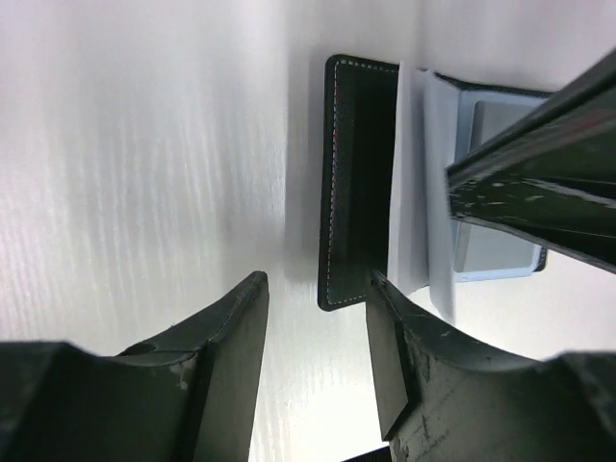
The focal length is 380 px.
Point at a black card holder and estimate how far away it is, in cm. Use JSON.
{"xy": [360, 86], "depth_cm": 15.2}
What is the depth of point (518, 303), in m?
0.23
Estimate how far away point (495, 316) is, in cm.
23.0
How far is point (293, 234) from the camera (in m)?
0.17
